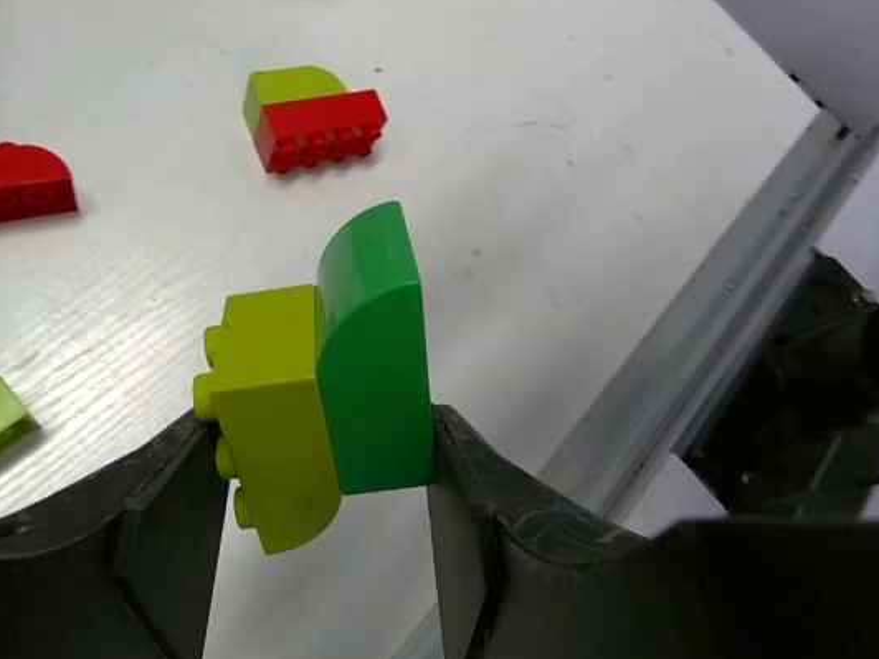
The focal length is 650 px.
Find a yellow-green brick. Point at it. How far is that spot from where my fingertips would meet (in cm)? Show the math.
Where the fingertips would meet: at (329, 417), depth ~ 14.9 cm
Yellow-green brick: at (260, 392), depth ~ 11.3 cm
Forward = object depth - fingertip depth = 11.3 - 14.9 = -3.6 cm
Right of the fingertips ~ -1.1 cm
Down from the fingertips ~ -0.8 cm
Distance = sqrt(forward**2 + right**2 + down**2) = sqrt((-3.6)**2 + (-1.1)**2 + (-0.8)**2) = 3.8 cm
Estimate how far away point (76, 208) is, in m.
0.308
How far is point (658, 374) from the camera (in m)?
0.383
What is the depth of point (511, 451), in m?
0.342
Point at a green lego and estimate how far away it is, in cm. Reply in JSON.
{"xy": [374, 350], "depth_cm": 11.0}
